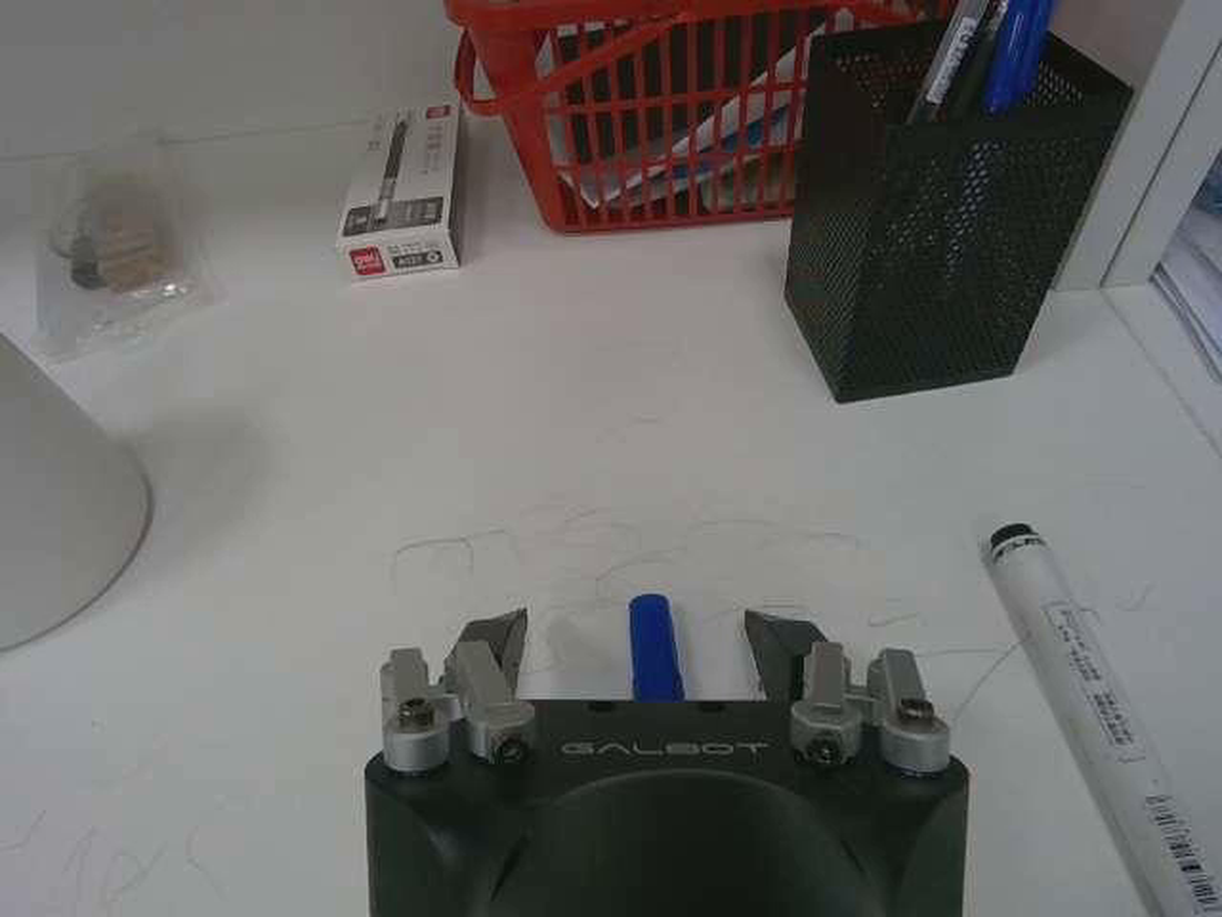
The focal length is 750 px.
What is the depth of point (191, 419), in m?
0.32
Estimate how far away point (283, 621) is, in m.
0.25
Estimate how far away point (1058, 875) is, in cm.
18.2
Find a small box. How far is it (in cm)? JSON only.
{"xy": [401, 224], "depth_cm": 36.6}
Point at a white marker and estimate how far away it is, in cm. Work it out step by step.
Location: (1083, 692)
Opposite edges: (1070, 741), (1131, 710)
Apparent size = √((1131 - 1070)² + (741 - 710)²) = 68 px
Physical size ≈ 1.7 cm
Distance from the camera = focal length × physical size / apparent size = 750 × 1.7 / 68 = 18.8 cm
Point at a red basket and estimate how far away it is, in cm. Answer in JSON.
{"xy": [652, 113], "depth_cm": 32.7}
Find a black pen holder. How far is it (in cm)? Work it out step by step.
Location: (930, 228)
Opposite edges: (798, 201), (1071, 233)
Apparent size = √((1071 - 798)² + (233 - 201)²) = 275 px
Physical size ≈ 9.3 cm
Distance from the camera = focal length × physical size / apparent size = 750 × 9.3 / 275 = 25.4 cm
